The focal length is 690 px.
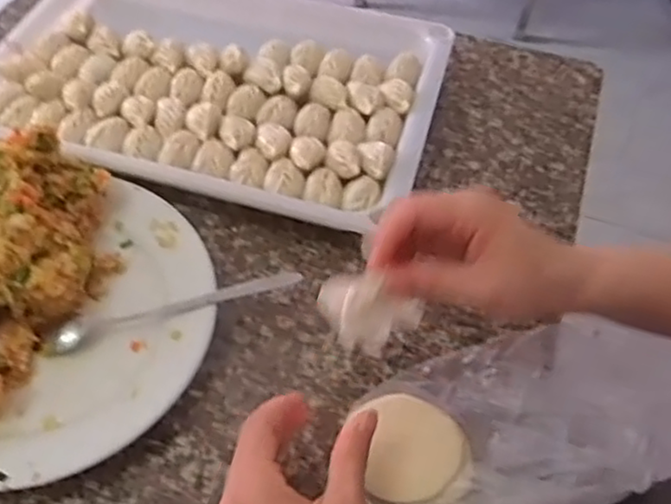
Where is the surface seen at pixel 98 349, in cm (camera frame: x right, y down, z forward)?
(-15.9, 6.5, 45.0)

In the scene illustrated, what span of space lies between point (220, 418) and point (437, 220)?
189 mm

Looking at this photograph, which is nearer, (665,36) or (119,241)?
(119,241)

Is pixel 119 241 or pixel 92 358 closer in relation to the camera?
pixel 92 358

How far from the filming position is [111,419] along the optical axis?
41.5 cm

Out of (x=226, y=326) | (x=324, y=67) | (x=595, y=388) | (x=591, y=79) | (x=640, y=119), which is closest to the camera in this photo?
(x=595, y=388)

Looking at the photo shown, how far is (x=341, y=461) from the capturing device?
0.349m

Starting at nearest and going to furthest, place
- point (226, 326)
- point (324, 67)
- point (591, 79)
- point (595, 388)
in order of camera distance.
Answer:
point (595, 388), point (226, 326), point (324, 67), point (591, 79)

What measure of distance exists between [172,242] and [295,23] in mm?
309

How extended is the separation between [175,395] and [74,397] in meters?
0.064

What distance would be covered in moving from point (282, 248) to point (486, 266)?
0.196 meters

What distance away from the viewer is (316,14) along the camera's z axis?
68.2cm

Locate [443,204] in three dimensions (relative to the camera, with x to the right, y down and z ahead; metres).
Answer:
(0.058, -0.026, 0.387)

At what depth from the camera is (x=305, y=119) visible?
56.6 centimetres

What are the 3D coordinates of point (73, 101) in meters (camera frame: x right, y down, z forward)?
(-0.213, -0.122, 0.549)

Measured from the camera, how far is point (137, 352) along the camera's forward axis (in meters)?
0.448

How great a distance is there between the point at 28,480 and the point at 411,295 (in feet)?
0.796

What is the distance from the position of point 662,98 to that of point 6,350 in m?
1.900

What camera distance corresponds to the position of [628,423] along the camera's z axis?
40.8 centimetres

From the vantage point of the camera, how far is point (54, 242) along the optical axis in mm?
451

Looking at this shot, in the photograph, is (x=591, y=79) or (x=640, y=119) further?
(x=640, y=119)

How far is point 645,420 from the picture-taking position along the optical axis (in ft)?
1.340

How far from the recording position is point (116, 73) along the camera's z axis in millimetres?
580
